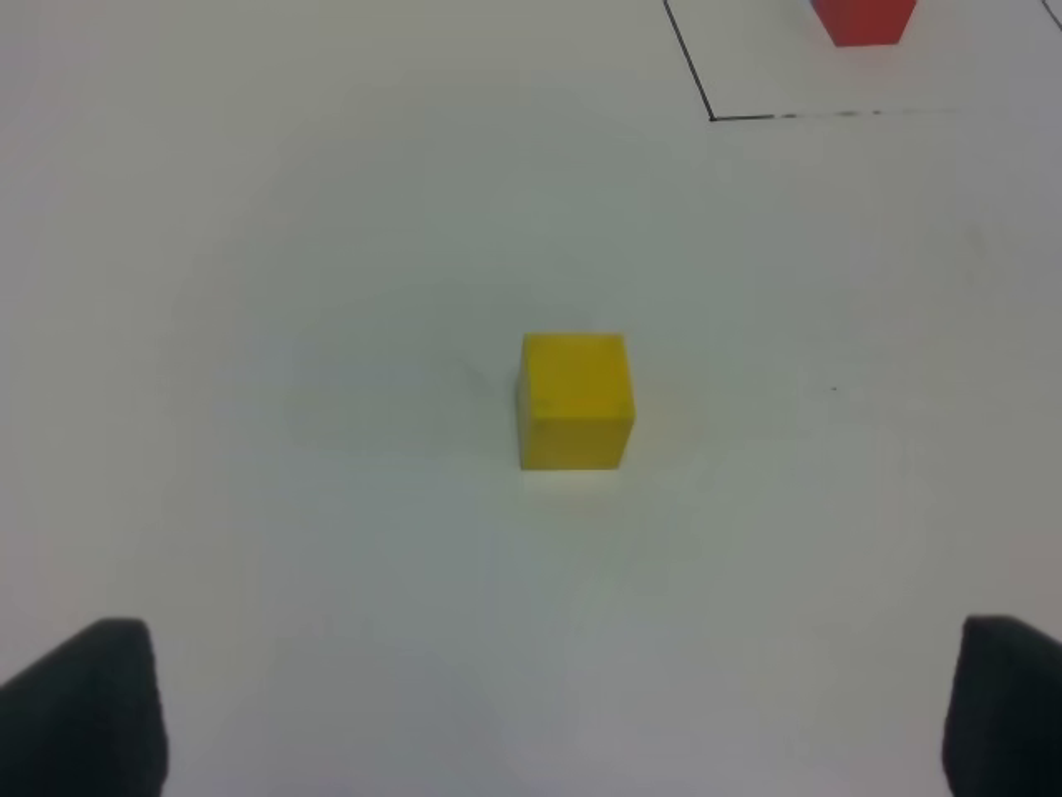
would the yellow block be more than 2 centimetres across yep
